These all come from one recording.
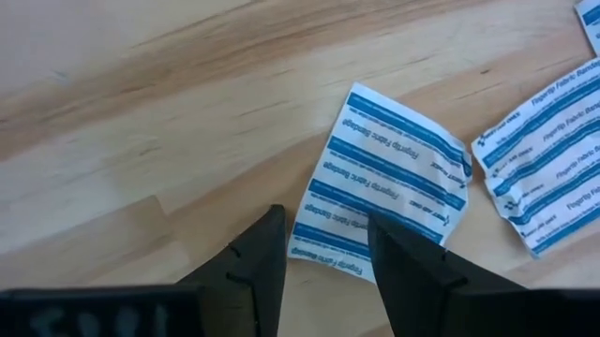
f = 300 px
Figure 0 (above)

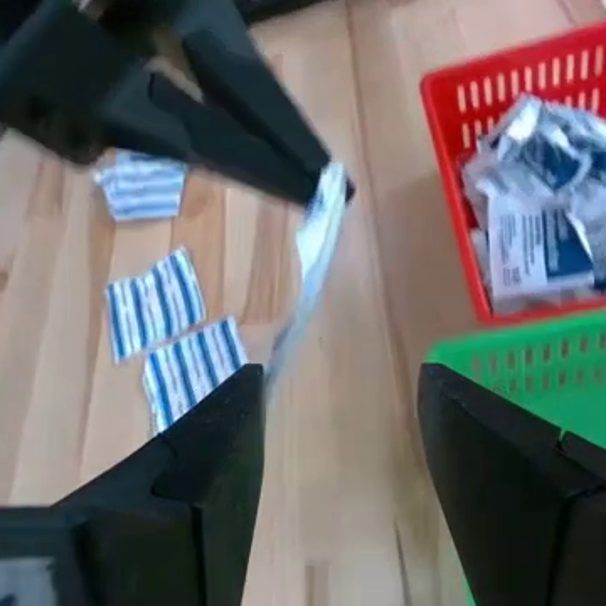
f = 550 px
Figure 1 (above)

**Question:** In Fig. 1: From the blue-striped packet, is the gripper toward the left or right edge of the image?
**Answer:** right

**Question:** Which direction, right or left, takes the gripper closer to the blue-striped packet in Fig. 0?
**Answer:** right

